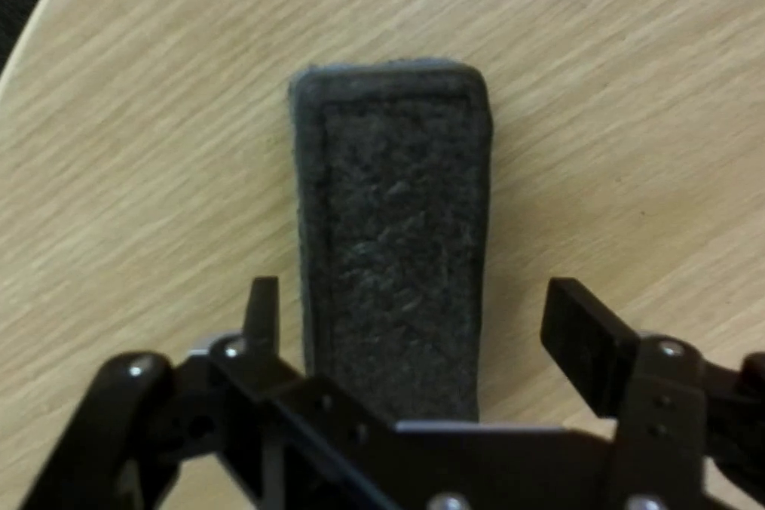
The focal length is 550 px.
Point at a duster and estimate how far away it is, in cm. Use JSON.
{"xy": [397, 231], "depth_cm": 14.4}
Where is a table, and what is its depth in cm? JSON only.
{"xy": [122, 194], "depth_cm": 15.9}
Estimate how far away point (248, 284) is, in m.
0.170
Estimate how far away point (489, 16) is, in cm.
14.9
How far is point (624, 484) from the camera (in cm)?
7.3
